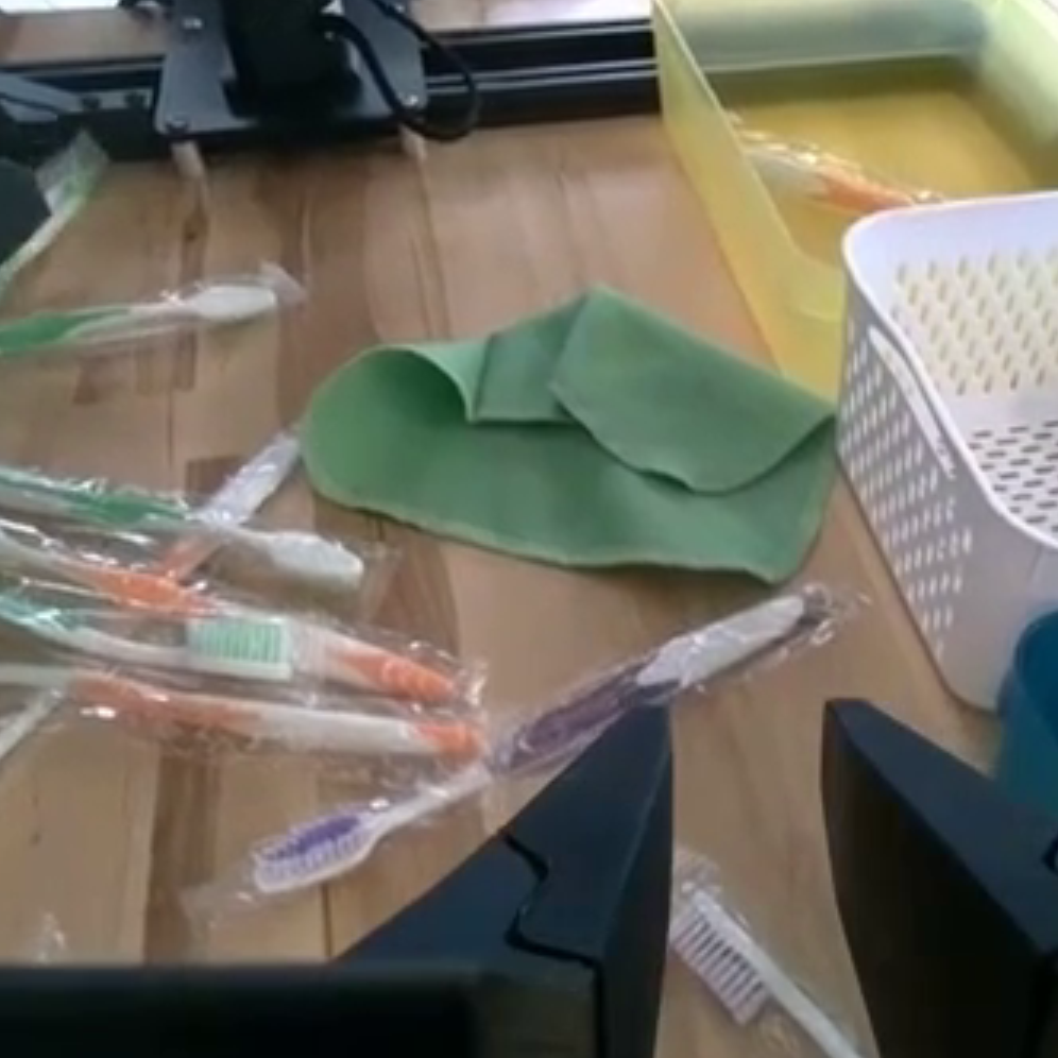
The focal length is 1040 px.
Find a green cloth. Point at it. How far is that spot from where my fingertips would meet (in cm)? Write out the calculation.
Where the fingertips would meet: at (764, 736), depth ≈ 10.9 cm
Green cloth: at (575, 438), depth ≈ 37.1 cm
Forward = object depth - fingertip depth = 37.1 - 10.9 = 26.2 cm
Right of the fingertips ≈ -4.2 cm
Down from the fingertips ≈ -6.2 cm
Total distance = √(forward² + right² + down²) = √(26.2² + (-4.2)² + (-6.2)²) = 27.2 cm
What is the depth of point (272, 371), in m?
0.397
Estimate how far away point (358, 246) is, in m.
0.452
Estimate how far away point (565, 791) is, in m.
0.082
